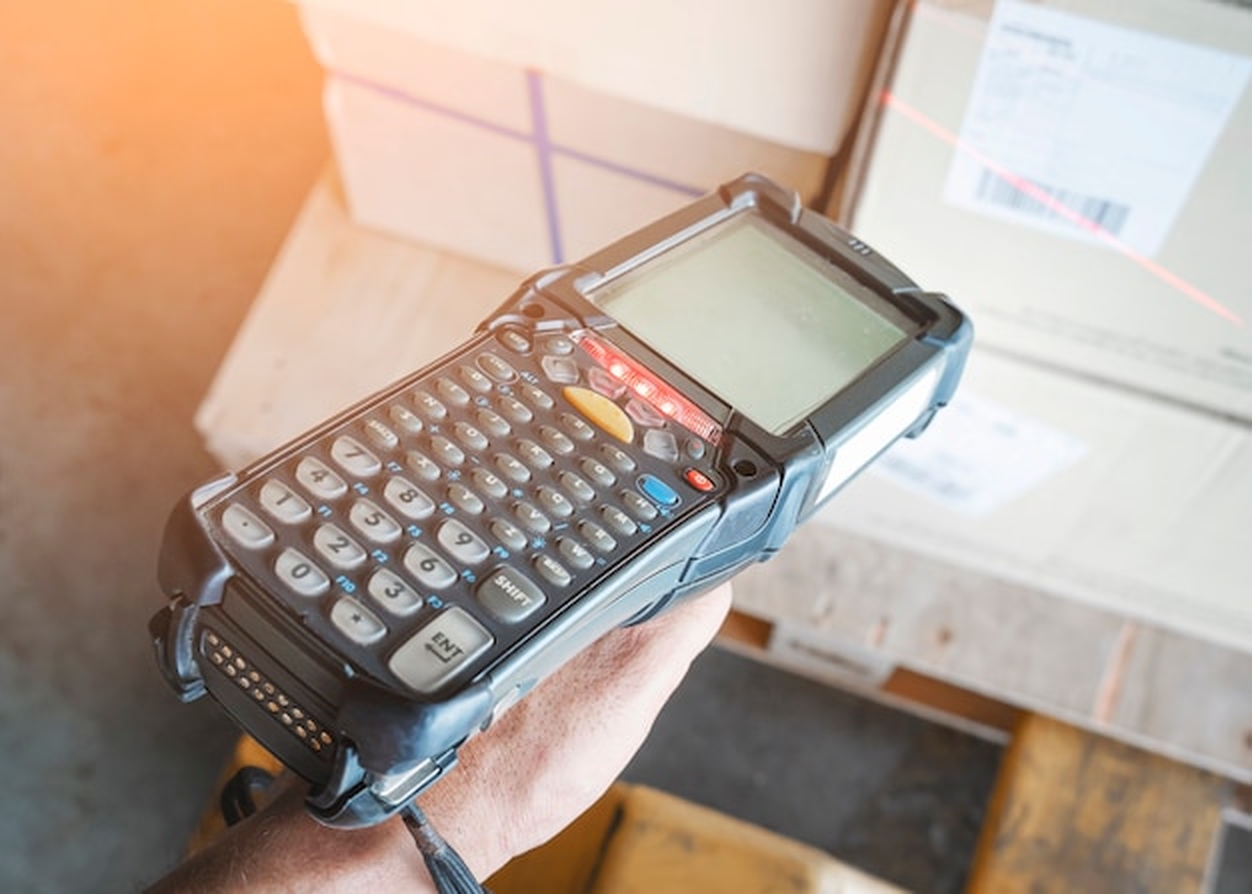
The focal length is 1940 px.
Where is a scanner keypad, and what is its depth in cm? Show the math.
Position in the image: (463, 505)
Edges: (263, 585), (675, 425)
Apparent size = sqrt((675 - 263)^2 + (585 - 425)^2) = 442 px
Physical size ≈ 10.2 cm
Depth = focal length * physical size / apparent size = 1940 * 10.2 / 442 = 44.8 cm
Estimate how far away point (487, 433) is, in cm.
46.4
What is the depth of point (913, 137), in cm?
53.7
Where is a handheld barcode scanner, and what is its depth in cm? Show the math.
Position in the image: (543, 489)
Edges: (189, 699), (897, 273)
Apparent size = sqrt((897 - 189)^2 + (699 - 273)^2) = 826 px
Physical size ≈ 19.5 cm
Depth = focal length * physical size / apparent size = 1940 * 19.5 / 826 = 45.8 cm
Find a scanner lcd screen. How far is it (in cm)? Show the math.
Position in the image: (755, 321)
Edges: (611, 281), (887, 353)
Apparent size = sqrt((887 - 611)^2 + (353 - 281)^2) = 285 px
Physical size ≈ 7.5 cm
Depth = focal length * physical size / apparent size = 1940 * 7.5 / 285 = 51.1 cm
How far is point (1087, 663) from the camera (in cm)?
71.4
